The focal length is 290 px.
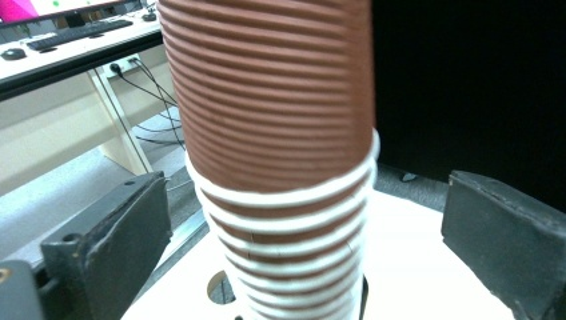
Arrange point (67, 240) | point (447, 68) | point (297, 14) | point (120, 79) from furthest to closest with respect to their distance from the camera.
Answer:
point (120, 79) → point (447, 68) → point (297, 14) → point (67, 240)

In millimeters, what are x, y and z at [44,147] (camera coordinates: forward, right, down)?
(1140, -947, -53)

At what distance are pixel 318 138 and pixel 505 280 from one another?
0.206 feet

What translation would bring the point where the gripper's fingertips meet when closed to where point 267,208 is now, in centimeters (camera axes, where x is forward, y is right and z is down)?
(-0.5, -1.5, 1.1)

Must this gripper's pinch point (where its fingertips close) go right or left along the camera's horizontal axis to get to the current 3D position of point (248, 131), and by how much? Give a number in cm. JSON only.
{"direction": "left", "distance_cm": 2.1}

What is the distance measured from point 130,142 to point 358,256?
1495mm

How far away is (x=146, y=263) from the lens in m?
0.08

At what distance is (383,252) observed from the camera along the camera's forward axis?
0.38m

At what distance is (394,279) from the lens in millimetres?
348

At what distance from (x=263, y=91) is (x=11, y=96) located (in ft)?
2.83

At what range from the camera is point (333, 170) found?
0.11 meters

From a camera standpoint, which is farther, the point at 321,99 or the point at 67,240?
the point at 321,99

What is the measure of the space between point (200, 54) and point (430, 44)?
0.60 m

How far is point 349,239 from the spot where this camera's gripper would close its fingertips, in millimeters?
38

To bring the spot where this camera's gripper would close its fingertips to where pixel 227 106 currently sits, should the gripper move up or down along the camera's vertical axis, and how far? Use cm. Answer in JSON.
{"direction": "up", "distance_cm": 2.5}

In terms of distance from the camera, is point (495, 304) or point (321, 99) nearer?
point (321, 99)

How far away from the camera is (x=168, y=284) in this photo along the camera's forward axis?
0.38m

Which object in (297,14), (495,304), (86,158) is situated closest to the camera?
(297,14)

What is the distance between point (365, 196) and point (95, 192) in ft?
5.73

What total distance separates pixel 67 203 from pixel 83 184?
0.14 metres

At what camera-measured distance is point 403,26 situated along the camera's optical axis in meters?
0.58

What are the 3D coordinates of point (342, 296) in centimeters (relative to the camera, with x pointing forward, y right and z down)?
(15.2, 3.1, 7.2)

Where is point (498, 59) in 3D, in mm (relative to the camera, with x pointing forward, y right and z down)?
(509, 382, -180)

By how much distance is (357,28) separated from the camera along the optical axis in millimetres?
91

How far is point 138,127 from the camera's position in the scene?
197.5 centimetres

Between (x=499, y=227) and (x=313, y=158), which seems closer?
(x=499, y=227)

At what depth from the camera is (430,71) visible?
58.6 centimetres
